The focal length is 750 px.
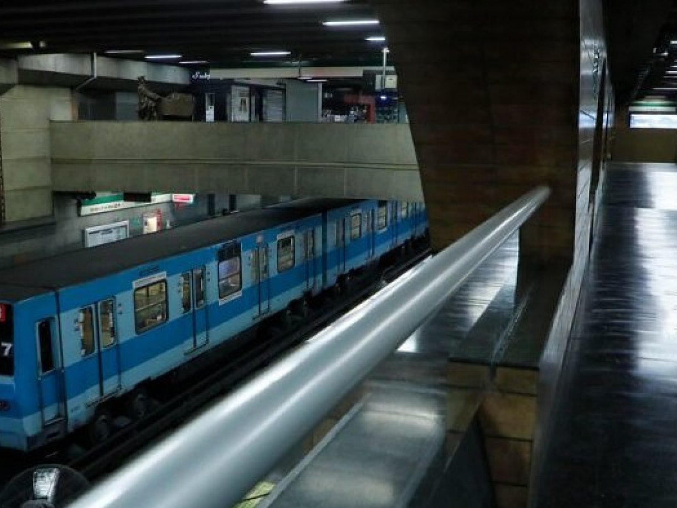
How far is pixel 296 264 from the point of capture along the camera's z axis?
14875 mm

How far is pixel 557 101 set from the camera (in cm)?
531

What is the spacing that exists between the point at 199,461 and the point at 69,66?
1958 cm

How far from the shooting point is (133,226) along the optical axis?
2243cm

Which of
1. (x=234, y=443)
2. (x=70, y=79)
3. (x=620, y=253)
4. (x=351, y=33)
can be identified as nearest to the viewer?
(x=234, y=443)

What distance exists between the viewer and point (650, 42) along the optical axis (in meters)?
14.8

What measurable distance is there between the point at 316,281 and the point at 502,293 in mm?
12981

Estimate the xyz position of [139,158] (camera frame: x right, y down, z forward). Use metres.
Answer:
(-4.78, -2.28, 17.75)

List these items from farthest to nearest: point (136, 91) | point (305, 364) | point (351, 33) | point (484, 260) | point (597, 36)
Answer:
1. point (136, 91)
2. point (351, 33)
3. point (597, 36)
4. point (484, 260)
5. point (305, 364)

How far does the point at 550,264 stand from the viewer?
5115mm

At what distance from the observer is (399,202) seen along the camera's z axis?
21.9m

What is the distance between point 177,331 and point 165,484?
10.3 meters

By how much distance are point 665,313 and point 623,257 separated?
9.30ft

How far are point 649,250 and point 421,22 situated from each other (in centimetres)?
521

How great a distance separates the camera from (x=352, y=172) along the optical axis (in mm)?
16287

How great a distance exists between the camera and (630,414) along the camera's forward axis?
3.80 metres

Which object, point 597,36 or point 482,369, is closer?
point 482,369

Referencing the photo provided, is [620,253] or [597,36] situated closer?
[597,36]

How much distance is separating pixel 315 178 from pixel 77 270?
7963mm

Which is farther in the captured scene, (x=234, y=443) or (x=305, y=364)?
(x=305, y=364)

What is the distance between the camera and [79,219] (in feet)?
65.0

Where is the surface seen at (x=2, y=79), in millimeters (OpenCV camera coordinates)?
(-7539, -3909, 16447)

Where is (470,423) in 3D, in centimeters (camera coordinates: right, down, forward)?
(40, 51, 230)
